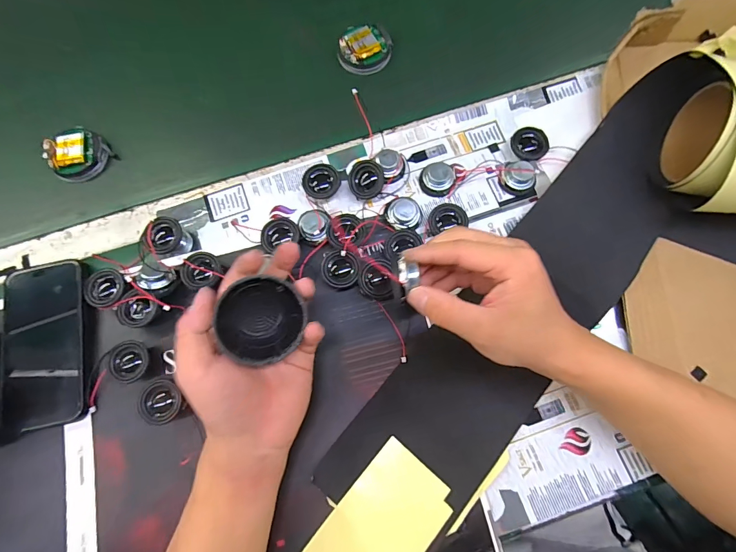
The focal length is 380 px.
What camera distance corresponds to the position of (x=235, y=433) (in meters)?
0.252

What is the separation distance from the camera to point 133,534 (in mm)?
313

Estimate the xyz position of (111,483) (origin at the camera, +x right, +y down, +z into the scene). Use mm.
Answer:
(-217, 176, 322)

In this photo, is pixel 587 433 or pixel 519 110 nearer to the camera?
pixel 587 433

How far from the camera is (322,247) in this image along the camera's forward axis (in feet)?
1.162

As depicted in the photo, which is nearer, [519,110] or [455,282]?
[455,282]

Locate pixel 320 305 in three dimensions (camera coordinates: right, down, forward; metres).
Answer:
(-0.043, 0.027, 0.347)

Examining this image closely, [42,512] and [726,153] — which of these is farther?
[42,512]

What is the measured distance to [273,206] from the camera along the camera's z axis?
383mm

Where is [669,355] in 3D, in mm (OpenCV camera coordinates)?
(263, 69, 332)

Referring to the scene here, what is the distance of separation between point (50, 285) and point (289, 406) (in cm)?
26.4

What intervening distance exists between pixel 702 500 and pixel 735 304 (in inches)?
6.92

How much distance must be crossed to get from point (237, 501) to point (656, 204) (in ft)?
1.407

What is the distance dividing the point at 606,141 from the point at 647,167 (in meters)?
0.048

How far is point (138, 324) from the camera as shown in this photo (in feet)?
1.108

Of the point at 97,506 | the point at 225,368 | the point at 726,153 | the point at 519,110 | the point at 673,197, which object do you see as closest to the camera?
the point at 225,368

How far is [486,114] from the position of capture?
400mm

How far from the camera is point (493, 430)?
323mm

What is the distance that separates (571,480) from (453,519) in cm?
10.3

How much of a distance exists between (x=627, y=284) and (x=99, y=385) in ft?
1.575

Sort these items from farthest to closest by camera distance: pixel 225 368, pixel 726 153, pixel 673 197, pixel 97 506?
pixel 673 197, pixel 97 506, pixel 726 153, pixel 225 368

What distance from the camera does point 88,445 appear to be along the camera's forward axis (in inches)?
13.04

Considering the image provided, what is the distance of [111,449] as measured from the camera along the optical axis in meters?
0.330
